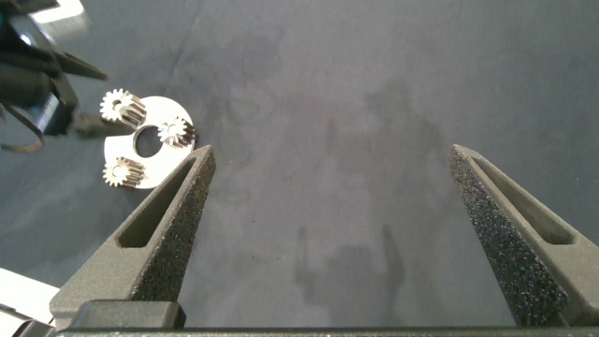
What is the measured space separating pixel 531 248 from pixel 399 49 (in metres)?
0.40

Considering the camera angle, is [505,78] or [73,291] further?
[505,78]

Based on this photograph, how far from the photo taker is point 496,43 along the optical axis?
40.8cm

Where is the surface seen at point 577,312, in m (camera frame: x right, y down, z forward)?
(0.058, 0.030, 0.064)

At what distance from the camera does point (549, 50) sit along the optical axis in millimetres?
396

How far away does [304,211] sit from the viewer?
397mm

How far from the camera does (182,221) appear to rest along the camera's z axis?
93 mm

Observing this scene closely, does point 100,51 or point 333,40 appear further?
point 100,51

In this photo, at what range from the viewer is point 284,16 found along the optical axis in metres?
0.46

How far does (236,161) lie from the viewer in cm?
42.4

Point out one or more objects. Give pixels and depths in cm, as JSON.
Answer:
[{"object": "disc", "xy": [149, 140], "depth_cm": 44.7}]

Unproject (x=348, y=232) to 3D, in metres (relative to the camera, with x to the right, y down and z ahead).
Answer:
(0.057, 0.080, 0.384)

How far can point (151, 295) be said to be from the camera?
0.240ft

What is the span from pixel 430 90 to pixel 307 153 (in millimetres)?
186

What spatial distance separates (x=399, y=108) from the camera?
407 mm

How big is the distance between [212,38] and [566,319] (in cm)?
50.8

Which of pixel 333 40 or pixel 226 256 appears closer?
pixel 226 256

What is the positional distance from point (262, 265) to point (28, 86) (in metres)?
0.30
